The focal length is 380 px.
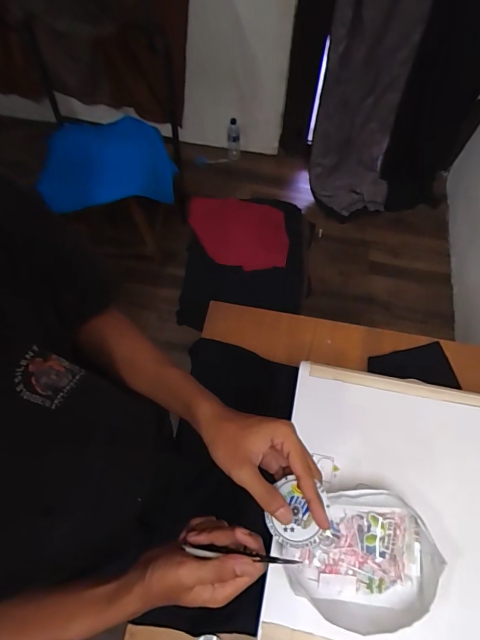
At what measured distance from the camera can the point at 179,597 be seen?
1.207 ft

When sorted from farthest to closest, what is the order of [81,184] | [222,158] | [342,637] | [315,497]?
[222,158] > [81,184] > [342,637] > [315,497]

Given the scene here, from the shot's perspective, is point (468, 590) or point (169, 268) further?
point (169, 268)

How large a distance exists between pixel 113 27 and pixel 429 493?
145.7cm

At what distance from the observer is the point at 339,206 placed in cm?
200.5

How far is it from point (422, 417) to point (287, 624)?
1.158 ft

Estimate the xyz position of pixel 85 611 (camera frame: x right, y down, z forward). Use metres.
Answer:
(-0.154, 0.289, 0.380)

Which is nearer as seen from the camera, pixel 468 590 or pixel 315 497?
pixel 315 497

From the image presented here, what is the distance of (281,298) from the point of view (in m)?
1.124

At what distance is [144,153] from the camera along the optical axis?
4.900ft

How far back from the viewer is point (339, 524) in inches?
21.47

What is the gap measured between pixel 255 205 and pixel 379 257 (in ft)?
2.883

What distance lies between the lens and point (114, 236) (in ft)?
5.279

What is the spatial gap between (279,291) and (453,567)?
0.755 metres

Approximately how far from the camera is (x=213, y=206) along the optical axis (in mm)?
1175

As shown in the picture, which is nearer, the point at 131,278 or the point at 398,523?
the point at 398,523

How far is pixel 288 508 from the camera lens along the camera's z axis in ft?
1.185

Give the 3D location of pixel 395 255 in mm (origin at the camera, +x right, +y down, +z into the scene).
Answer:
(764, -318, 1881)

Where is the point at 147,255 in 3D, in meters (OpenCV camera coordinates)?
(-0.398, -0.277, 1.651)

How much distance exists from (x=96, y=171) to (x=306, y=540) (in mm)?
1666

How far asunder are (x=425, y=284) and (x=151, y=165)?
1.332 metres

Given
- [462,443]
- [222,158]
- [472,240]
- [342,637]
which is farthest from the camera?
[222,158]

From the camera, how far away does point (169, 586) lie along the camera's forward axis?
358 mm
